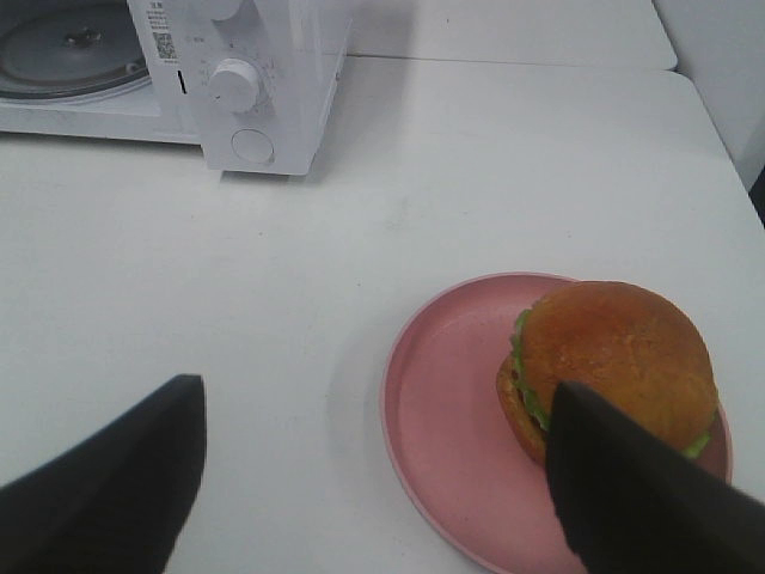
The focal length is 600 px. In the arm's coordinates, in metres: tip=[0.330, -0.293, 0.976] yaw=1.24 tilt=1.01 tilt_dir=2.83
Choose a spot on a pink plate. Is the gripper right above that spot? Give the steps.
Pink plate: pixel (442, 443)
Where the gripper would land: below the picture
Gap right in the picture: about 0.037 m
Gap up in the picture: about 0.084 m
Picture right, in the arm's axes = (cos(yaw), sin(yaw)) = (cos(1.24), sin(1.24)) = (0.325, 0.946)
Picture up, in the arm's axes = (-sin(yaw), cos(yaw)) = (-0.946, 0.325)
Move = gap right * picture right + gap up * picture up = 0.037 * (0.325, 0.946) + 0.084 * (-0.946, 0.325) = (-0.067, 0.062) m
New position = tip + move = (0.330, -0.293) + (-0.067, 0.062) = (0.263, -0.231) m
Length of the move = sqrt((-0.067)^2 + 0.062^2) = 0.091 m
Lined up (within 0.02 m)? 0.091 >= 0.02, so no
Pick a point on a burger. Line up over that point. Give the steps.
Burger: pixel (616, 360)
Where the gripper would land: below the picture
Gap right in the picture: about 0.115 m
Gap up in the picture: about 0.091 m
Picture right, in the arm's axes = (cos(yaw), sin(yaw)) = (cos(1.24), sin(1.24)) = (0.325, 0.946)
Picture up, in the arm's axes = (-sin(yaw), cos(yaw)) = (-0.946, 0.325)
Move = gap right * picture right + gap up * picture up = 0.115 * (0.325, 0.946) + 0.091 * (-0.946, 0.325) = (-0.049, 0.138) m
New position = tip + move = (0.330, -0.293) + (-0.049, 0.138) = (0.281, -0.155) m
Length of the move = sqrt((-0.049)^2 + 0.138^2) = 0.146 m
Lined up before the move (within 0.02 m)? 0.146 >= 0.02, so no
